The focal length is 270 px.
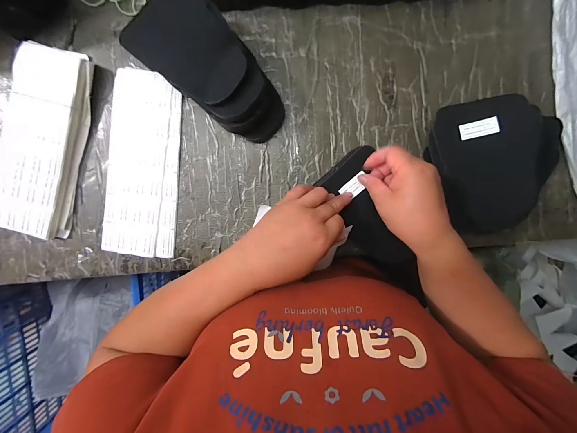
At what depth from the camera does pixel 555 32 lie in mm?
364

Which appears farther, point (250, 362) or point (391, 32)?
point (391, 32)

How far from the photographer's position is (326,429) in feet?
0.623

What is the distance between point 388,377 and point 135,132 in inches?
16.94

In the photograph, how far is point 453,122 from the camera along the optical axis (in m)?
0.356

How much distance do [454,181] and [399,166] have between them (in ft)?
0.407

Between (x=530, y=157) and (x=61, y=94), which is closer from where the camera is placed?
(x=530, y=157)

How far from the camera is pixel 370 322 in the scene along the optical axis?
0.252m

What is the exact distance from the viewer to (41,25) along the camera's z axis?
1.201ft

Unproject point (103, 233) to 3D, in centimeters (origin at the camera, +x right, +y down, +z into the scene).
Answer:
(-27.8, 2.6, 40.1)

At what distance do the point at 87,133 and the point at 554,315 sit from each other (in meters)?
0.992

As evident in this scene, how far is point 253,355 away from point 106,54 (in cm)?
44.5

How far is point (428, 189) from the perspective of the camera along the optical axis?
0.274 meters

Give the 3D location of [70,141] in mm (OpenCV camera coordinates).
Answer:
(-306, -106, 375)

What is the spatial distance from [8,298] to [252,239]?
31.10 inches

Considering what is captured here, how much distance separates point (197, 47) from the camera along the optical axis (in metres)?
0.315

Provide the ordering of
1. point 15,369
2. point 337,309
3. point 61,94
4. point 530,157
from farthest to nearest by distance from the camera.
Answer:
1. point 15,369
2. point 61,94
3. point 530,157
4. point 337,309

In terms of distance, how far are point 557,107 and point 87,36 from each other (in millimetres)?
674

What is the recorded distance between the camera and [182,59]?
0.317 meters

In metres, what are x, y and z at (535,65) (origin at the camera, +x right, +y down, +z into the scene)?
(0.351, -0.214, 0.378)

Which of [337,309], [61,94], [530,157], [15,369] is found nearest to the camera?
[337,309]

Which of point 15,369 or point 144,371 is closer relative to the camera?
point 144,371

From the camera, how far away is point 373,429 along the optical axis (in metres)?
0.188
